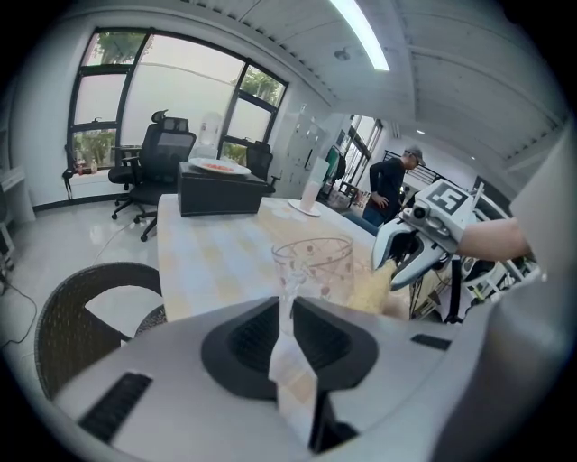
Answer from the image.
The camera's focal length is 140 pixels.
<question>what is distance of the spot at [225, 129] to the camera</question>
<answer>about 1926 millimetres</answer>
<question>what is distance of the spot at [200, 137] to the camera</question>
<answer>about 1446 millimetres</answer>
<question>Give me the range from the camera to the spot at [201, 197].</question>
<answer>about 258 millimetres</answer>
